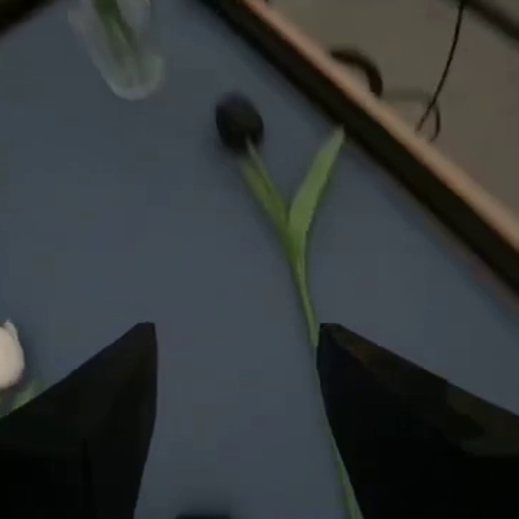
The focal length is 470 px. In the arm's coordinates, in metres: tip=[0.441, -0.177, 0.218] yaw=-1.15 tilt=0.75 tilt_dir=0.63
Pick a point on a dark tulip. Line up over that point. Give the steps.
Dark tulip: at (235, 118)
Going straight down, the gripper lands at: (277, 406)
Offset right in the image ≈ -0.018 m
Offset up in the image ≈ 0.211 m
Image right, in the arm's axes = (cos(yaw), sin(yaw)) = (cos(-1.15), sin(-1.15)) = (0.408, -0.913)
Image up, in the arm's axes = (-sin(yaw), cos(yaw)) = (0.913, 0.408)
Move = offset right · image right + offset up · image up = -0.018 · (0.408, -0.913) + 0.211 · (0.913, 0.408) = (0.185, 0.103) m
New position = tip + move = (0.441, -0.177) + (0.185, 0.103) = (0.626, -0.074) m
Distance to move = √(0.185² + 0.103²) = 0.212 m
Already lined up (within 0.02 m)? 0.212 ≥ 0.02, so no
